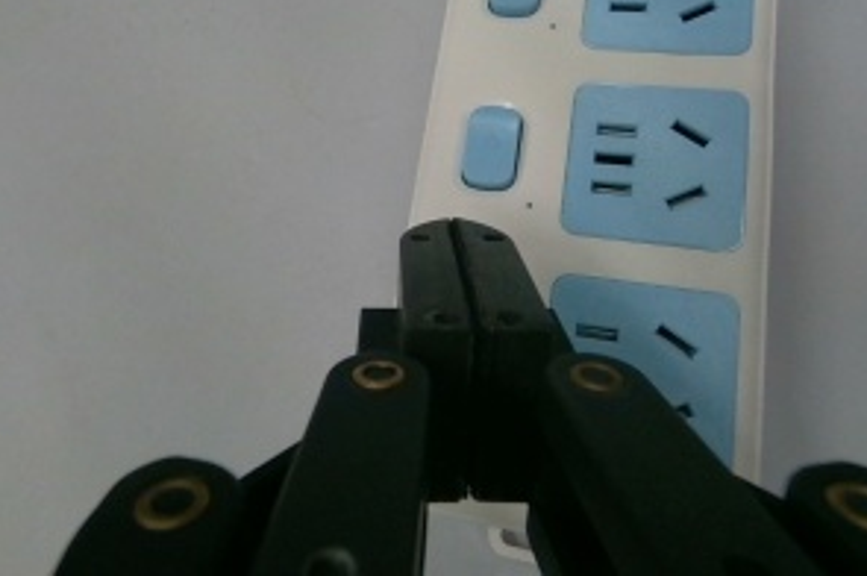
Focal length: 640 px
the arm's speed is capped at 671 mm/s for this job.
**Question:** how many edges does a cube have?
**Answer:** twelve edges

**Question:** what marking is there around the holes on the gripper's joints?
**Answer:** they have brass-coloured rings around them.

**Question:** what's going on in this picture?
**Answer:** a black two-fingered gripper with its jaws closed is over a white power strip with blue sockets and switches, lying on a plain grey surface.

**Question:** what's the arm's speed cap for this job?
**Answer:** it's capped at 671 mm/s.

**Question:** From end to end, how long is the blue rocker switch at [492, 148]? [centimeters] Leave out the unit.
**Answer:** 1.9

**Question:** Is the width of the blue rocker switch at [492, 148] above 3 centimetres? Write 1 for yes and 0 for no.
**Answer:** 0

